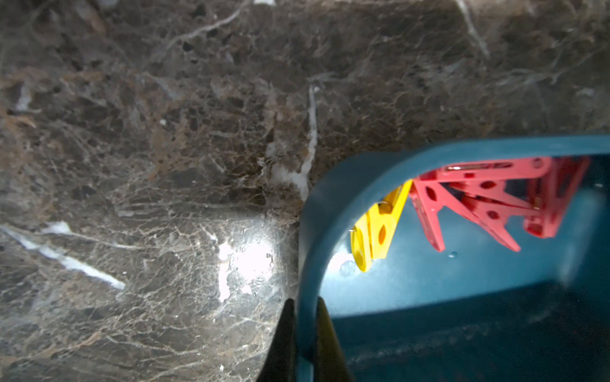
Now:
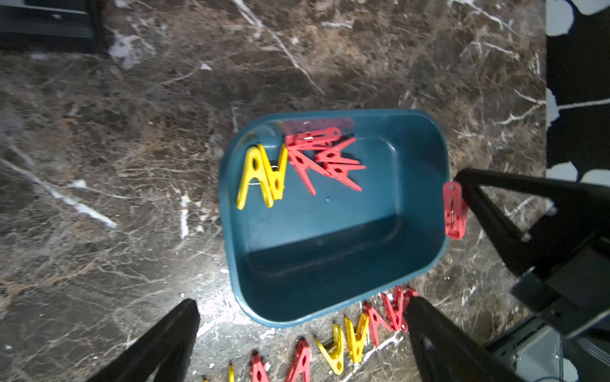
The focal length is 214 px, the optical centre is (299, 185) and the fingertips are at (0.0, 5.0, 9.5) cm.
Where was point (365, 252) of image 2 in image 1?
[503, 336]
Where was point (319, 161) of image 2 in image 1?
[464, 193]
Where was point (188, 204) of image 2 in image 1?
[229, 256]
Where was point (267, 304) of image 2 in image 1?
out of view
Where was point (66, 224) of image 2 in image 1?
[52, 284]
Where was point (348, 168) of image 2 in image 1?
[510, 213]
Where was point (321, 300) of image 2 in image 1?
out of view
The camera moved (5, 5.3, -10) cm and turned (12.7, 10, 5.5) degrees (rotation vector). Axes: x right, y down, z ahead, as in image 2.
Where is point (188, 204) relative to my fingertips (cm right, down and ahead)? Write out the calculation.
Match in image 1: (229, 256)
Lens distortion: small
Corrected for the turn = (229, 256) rotated by (-12.7, -10, -5.5) degrees = (185, 333)
Disparity in y = 333 - 204 = 129 px
Pixels from centre = 333 - 185 = 148 px
Depth = (focal length · move down - pixels from centre · move ahead) / disparity = (214 · 5.3 - 148 · (-10)) / 129 = (1134.2 - (-1480)) / 129 = 2614.2 / 129 = 20.3 cm
Right of the camera = (x - centre x) · depth / focal length = (188 - 299) · 20.3 / 214 = -10.5 cm
Down from the camera = (y - centre y) · depth / focal length = (204 - 185) · 20.3 / 214 = 1.8 cm
From the fingertips = (right, down, depth) - fingertips = (-10.5, 1.8, 20.3) - (0.0, 5.0, 9.5) = (-10.5, -3.2, 10.8) cm
Between the fingers? no
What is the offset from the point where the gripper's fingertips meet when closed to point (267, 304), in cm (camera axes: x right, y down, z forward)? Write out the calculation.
Match in image 1: out of view, so can't triangulate
Depth ≈ 19.1 cm
Right of the camera ≈ -2.9 cm
Down from the camera ≈ 9.9 cm
From the fingertips = (right, down, depth) - fingertips = (-2.9, 9.9, 19.1) - (0.0, 5.0, 9.5) = (-2.9, 4.9, 9.6) cm
Between the fingers? no
